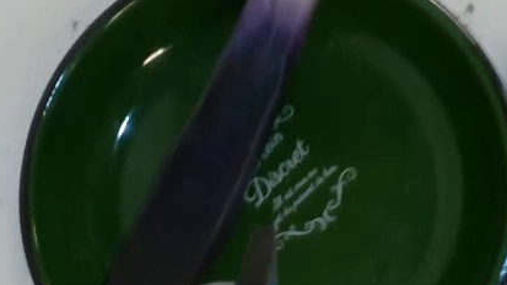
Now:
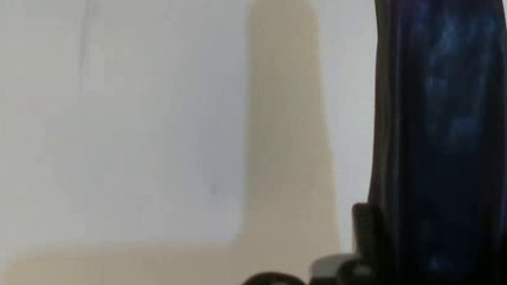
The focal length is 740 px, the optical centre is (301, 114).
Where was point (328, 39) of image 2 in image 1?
out of view
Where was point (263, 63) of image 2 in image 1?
out of view
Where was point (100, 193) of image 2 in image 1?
out of view
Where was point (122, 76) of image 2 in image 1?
out of view
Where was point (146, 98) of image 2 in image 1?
out of view
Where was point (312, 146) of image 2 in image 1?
out of view
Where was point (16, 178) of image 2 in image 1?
out of view
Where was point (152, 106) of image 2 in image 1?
out of view
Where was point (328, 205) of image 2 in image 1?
out of view
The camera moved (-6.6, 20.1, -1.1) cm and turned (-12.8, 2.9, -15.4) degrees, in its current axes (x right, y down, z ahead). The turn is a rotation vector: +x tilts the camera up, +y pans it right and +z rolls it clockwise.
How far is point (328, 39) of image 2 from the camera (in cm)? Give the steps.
Same point in image 1: out of view, so can't triangulate
Estimated depth ≈ 34.8 cm
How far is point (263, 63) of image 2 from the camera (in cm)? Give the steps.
Same point in image 1: out of view, so can't triangulate
Estimated depth ≈ 34.8 cm
